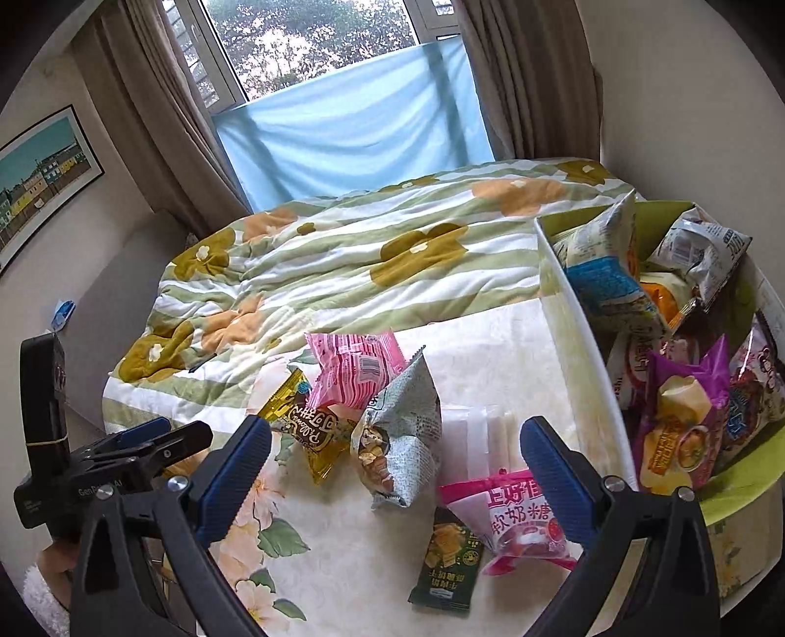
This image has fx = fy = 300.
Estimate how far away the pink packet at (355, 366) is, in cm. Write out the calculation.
Actual size: about 7.7 cm
Edge pixels: (355, 334), (356, 408)
Apparent size = sqrt((356 - 355)^2 + (408 - 334)^2) = 74 px
Depth = focal length * actual size / apparent size = 300 * 7.7 / 74 = 31.2 cm
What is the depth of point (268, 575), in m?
0.211
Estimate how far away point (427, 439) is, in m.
0.208
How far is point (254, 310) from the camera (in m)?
0.866
